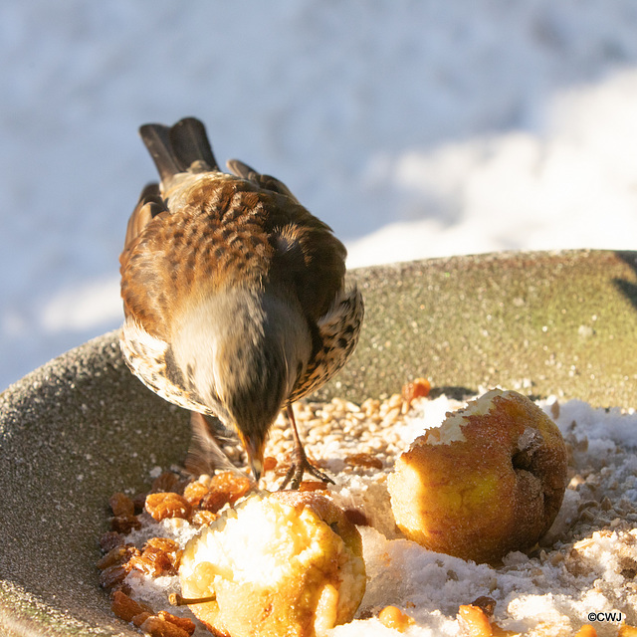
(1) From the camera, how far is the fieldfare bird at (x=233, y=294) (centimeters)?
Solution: ~36.5 centimeters
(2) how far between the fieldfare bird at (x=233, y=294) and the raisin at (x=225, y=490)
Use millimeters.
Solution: ~95 millimeters
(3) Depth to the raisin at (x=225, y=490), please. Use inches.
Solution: ~16.5 inches
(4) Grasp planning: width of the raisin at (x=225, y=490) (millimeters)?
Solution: ~13 millimeters
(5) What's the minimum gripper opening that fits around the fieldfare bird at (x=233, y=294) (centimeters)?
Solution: ~8.7 centimeters
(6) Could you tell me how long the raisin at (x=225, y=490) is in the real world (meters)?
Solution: ~0.022 meters
